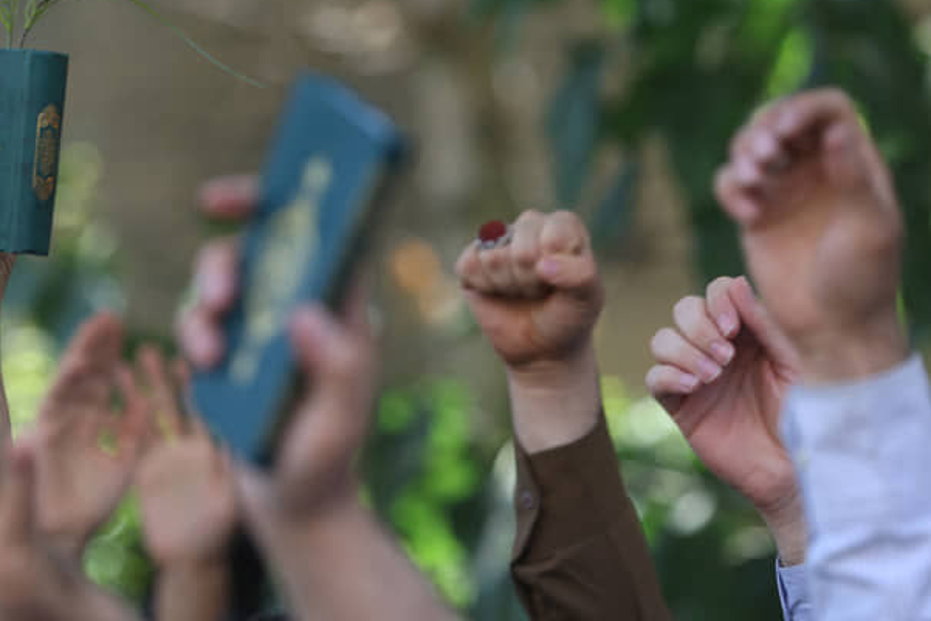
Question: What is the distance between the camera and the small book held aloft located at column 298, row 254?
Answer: About 78.9 centimeters

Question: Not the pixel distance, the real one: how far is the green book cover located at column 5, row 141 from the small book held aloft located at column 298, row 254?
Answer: About 38.4 centimeters

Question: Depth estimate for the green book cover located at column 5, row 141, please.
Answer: About 112.3 centimeters

